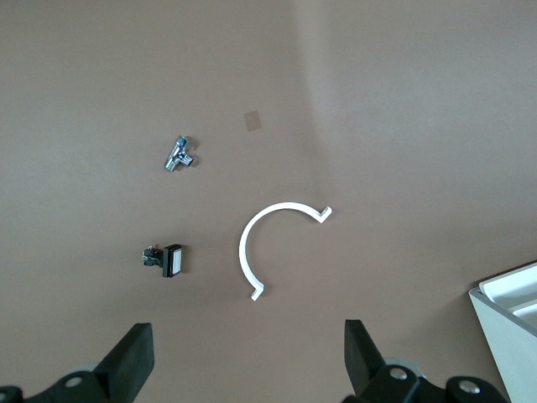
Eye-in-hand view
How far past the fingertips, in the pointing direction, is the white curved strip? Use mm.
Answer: about 366 mm
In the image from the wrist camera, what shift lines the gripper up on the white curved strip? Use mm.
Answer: right: 92 mm, up: 12 mm
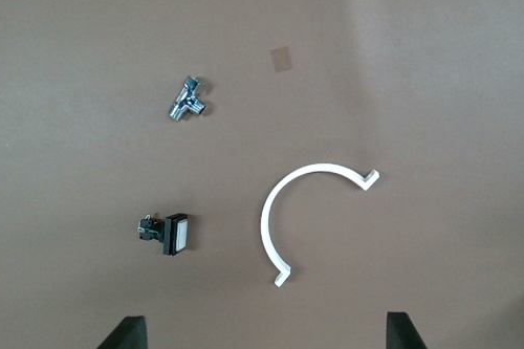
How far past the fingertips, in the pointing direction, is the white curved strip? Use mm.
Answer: about 358 mm
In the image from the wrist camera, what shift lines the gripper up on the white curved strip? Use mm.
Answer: right: 100 mm, up: 13 mm
